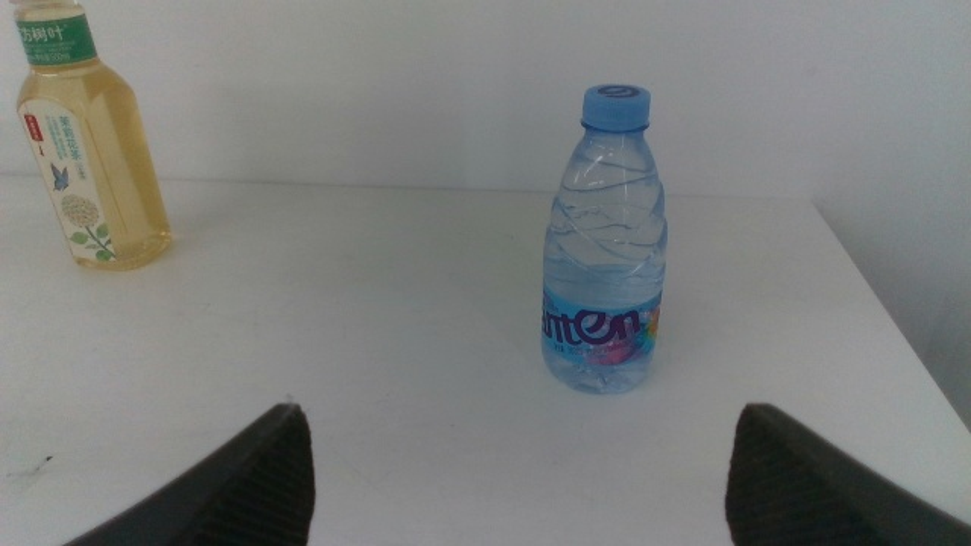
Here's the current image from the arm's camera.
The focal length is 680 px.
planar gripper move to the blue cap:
right by 5 cm, up by 4 cm
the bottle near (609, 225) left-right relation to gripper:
right
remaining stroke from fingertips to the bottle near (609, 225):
23 cm
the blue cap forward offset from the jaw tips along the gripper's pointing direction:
22 cm
